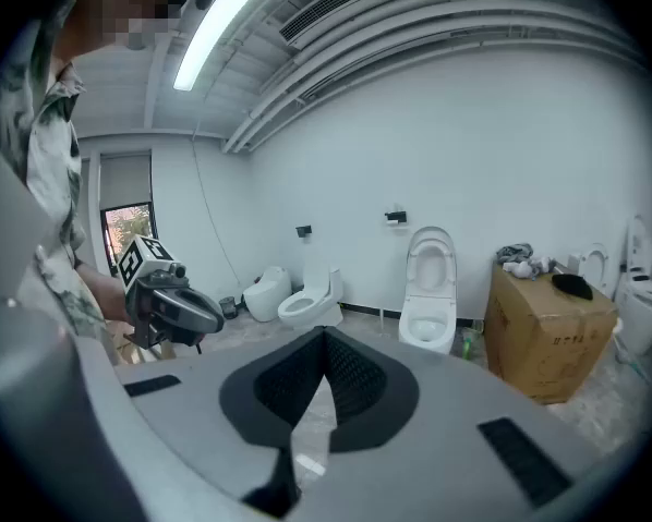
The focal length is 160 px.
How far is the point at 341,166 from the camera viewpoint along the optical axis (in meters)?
1.618

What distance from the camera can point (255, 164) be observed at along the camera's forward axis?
243.7 centimetres

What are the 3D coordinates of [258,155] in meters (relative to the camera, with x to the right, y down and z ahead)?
(-1.124, -1.751, 2.330)

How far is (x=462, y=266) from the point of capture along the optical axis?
4.070ft

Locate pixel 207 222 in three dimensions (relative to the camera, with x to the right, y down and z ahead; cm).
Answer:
(-173.8, -53.6, 207.9)

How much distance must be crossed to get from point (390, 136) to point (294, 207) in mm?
1471

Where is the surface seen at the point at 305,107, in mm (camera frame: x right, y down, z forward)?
(-237, -1806, 1483)

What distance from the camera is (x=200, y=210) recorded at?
6.493 ft

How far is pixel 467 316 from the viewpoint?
1.319 m

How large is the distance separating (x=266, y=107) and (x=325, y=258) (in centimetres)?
201.1

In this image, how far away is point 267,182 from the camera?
2.390 meters

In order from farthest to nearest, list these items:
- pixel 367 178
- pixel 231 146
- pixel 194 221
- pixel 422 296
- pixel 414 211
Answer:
pixel 231 146, pixel 194 221, pixel 367 178, pixel 414 211, pixel 422 296

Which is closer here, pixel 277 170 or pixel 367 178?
pixel 367 178

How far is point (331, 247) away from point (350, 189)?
0.745 metres

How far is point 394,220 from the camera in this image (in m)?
1.489

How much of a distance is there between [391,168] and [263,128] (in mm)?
2103

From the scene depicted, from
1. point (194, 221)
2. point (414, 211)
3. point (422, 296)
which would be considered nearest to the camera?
point (422, 296)

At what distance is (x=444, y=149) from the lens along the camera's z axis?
102.1 centimetres

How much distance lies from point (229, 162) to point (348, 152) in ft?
6.588

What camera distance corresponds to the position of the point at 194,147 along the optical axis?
1764 millimetres

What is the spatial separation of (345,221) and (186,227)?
7.052 feet

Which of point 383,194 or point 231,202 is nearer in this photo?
point 383,194

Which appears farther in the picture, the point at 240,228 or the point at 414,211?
the point at 240,228
